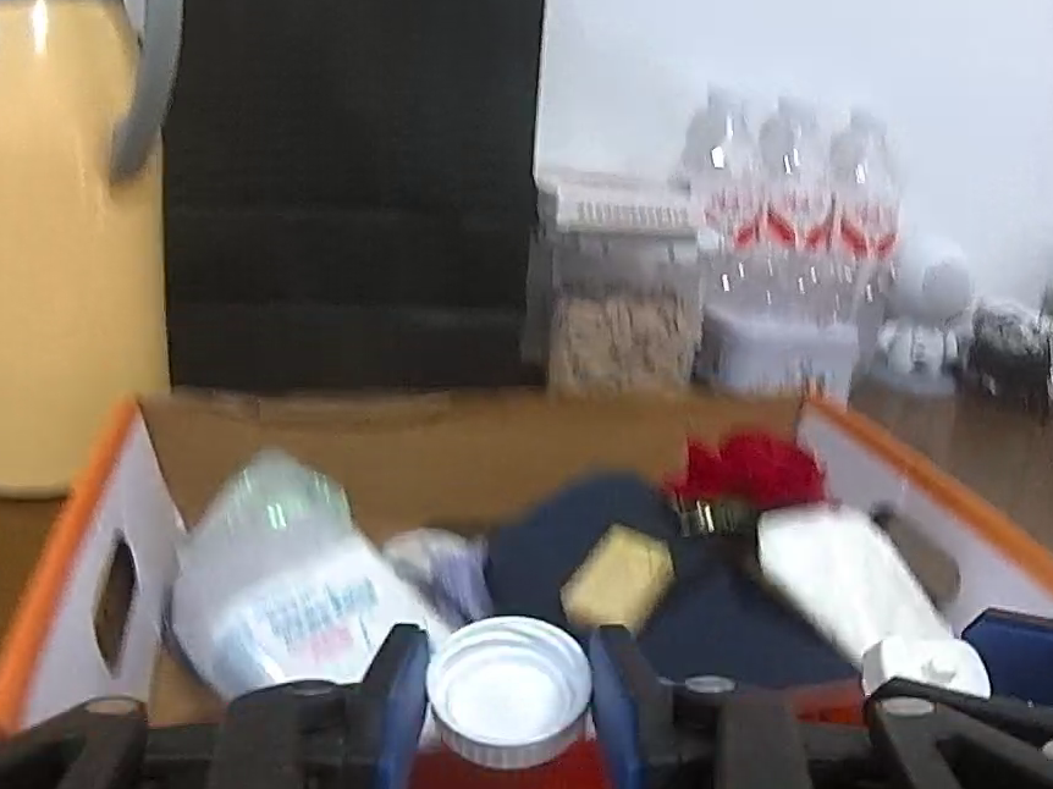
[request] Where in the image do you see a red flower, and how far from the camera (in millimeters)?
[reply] (746,463), 300 millimetres
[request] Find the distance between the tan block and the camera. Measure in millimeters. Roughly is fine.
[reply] approx. 283 millimetres
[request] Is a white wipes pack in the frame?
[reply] yes
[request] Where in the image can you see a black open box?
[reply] This photo doesn't show any black open box.
